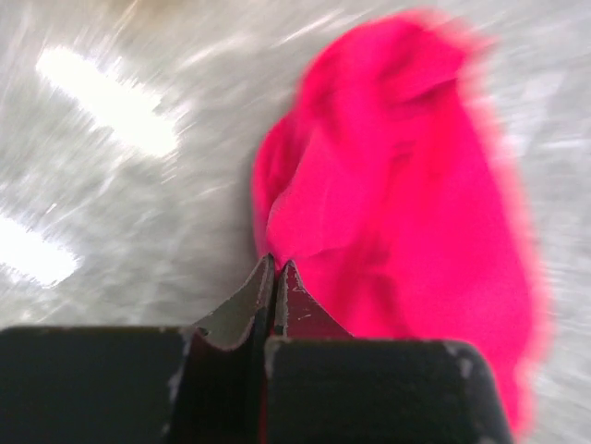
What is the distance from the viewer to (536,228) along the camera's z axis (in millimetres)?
339

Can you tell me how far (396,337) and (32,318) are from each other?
0.214 m

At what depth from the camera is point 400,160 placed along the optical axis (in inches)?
9.51

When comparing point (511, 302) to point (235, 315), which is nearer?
point (235, 315)

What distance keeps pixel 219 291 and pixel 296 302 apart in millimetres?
135

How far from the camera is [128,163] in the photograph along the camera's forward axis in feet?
0.633

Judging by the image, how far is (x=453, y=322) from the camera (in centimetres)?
24.7

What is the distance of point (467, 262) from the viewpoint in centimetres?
25.2

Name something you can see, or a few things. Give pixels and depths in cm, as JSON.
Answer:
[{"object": "cloth", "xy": [406, 194], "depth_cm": 24.3}]

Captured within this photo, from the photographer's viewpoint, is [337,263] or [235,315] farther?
[337,263]

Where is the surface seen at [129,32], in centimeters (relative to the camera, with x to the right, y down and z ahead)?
(-8.6, -10.0, 18.6)

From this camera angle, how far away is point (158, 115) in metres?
0.196

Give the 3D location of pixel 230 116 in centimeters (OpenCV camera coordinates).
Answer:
(-3.7, -6.4, 21.2)

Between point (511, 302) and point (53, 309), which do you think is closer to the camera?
point (53, 309)

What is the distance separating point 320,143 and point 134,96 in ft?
0.344

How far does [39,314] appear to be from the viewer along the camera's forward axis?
7.25 inches

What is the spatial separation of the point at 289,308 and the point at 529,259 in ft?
1.098

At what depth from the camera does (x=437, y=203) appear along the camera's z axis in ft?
0.813
